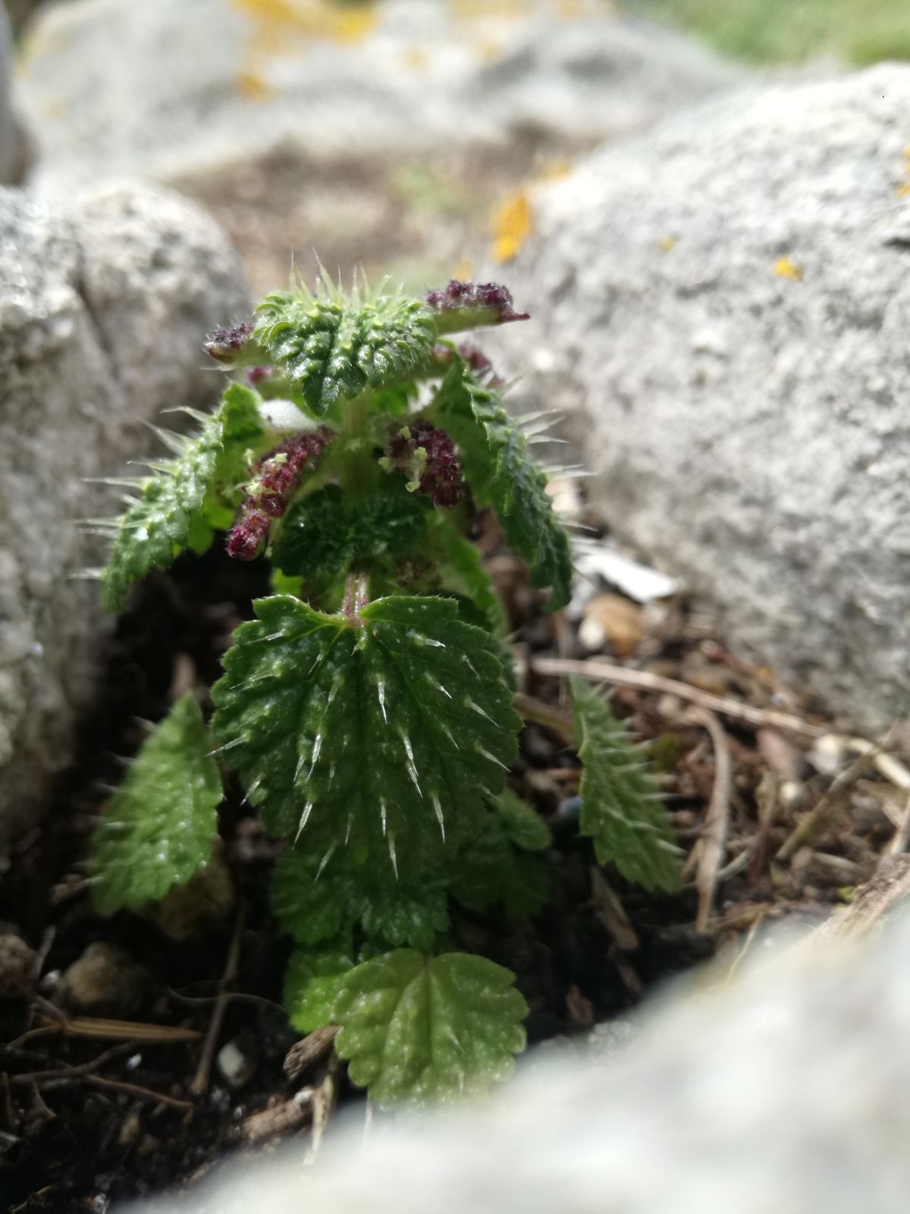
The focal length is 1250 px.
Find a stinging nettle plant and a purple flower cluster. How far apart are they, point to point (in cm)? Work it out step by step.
Stinging nettle plant: pixel (370, 675), depth ≈ 9.6 cm
Purple flower cluster: pixel (273, 489), depth ≈ 9.8 cm
Difference across the image ≈ 1.6 cm
Depth difference = 9.8 - 9.6 = 0.2 cm
Total distance = √(difference across the image² + depth difference²) = √(1.6² + 0.2²) = 1.6 cm
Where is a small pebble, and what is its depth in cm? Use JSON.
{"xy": [103, 982], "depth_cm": 10.7}
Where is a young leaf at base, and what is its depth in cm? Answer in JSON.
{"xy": [159, 816], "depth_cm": 10.8}
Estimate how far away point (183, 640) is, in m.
0.135
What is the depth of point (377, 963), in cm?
10.1
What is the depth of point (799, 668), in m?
0.131
